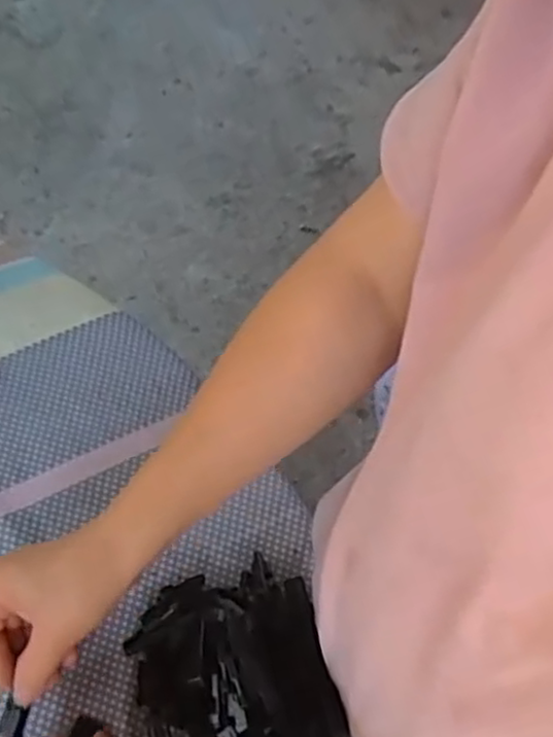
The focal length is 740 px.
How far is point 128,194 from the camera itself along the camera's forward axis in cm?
182.9

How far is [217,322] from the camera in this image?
5.286 feet

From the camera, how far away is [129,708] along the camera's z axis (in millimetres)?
418

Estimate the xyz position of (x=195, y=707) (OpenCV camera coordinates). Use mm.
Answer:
(-48, 203, 416)

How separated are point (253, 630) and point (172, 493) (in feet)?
0.344

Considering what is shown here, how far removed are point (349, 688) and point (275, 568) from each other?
4.71 inches

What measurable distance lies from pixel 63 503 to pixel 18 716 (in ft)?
0.492

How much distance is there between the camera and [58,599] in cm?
37.1

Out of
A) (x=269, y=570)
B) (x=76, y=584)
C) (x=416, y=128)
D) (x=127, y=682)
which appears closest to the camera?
(x=416, y=128)

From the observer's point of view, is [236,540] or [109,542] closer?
[109,542]

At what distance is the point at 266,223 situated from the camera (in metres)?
1.810

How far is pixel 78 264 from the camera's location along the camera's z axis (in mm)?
1675

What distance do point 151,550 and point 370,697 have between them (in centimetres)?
13.4

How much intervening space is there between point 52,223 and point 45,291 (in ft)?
4.122

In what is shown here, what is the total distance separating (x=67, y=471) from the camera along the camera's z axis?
0.504 metres

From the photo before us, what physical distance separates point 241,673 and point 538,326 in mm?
248

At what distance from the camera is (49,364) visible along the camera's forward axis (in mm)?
558

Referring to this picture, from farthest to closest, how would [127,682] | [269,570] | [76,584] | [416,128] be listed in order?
[269,570], [127,682], [76,584], [416,128]

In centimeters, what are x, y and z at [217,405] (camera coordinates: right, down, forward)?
(-3.2, 2.1, 39.4)

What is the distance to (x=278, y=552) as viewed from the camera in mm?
494

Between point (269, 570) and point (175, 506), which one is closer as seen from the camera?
point (175, 506)

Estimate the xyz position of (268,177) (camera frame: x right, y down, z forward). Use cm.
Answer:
(-2.8, -46.3, 190.6)

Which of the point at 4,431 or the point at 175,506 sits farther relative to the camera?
the point at 4,431
